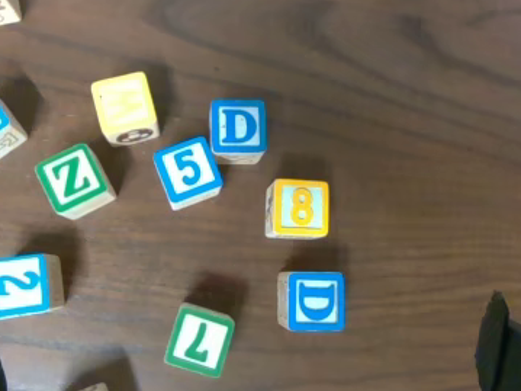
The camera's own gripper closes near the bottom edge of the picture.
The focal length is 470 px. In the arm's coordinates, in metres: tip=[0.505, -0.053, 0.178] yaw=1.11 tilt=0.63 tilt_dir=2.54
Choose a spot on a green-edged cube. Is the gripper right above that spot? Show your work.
Green-edged cube: pixel (203, 327)
Going straight down, the gripper lands at: (202, 323)
Gap right in the image ≈ 0.001 m
Gap up in the image ≈ -0.002 m
Image right, in the arm's axes = (cos(yaw), sin(yaw)) = (cos(1.11), sin(1.11)) = (0.445, 0.896)
Image up, in the arm's axes = (-sin(yaw), cos(yaw)) = (-0.896, 0.445)
Move = gap right * image right + gap up * image up = 0.001 * (0.445, 0.896) + (-0.002) * (-0.896, 0.445) = (0.002, 0.000) m
Goal = tip + move = (0.505, -0.053) + (0.002, 0.000) = (0.507, -0.053) m
Length of the move = sqrt(0.002^2 + 0.000^2) = 0.002 m
Lined up (within 0.02 m)? 0.002 < 0.02, so yes
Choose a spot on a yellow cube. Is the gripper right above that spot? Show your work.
Yellow cube: pixel (124, 102)
Going straight down, the gripper lands at: (202, 323)
Gap right in the image ≈ -0.045 m
Gap up in the image ≈ 0.118 m
Image right, in the arm's axes = (cos(yaw), sin(yaw)) = (cos(1.11), sin(1.11)) = (0.445, 0.896)
Image up, in the arm's axes = (-sin(yaw), cos(yaw)) = (-0.896, 0.445)
Move = gap right * image right + gap up * image up = -0.045 * (0.445, 0.896) + 0.118 * (-0.896, 0.445) = (-0.126, 0.012) m
Goal = tip + move = (0.505, -0.053) + (-0.126, 0.012) = (0.379, -0.041) m
Length of the move = sqrt((-0.126)^2 + 0.012^2) = 0.127 m
Lined up (within 0.02 m)? 0.127 >= 0.02, so no
